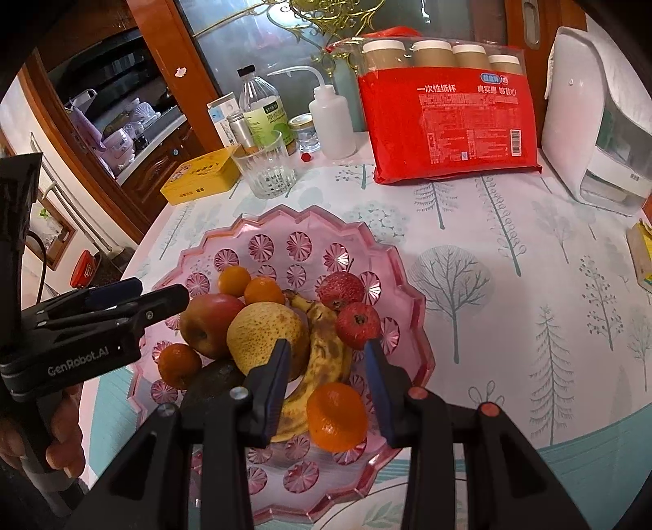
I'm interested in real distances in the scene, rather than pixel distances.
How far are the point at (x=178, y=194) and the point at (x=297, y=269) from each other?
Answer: 380mm
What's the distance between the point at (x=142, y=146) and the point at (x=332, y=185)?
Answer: 1316mm
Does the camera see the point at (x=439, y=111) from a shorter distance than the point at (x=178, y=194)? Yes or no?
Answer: yes
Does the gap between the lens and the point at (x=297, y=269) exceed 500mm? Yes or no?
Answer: no
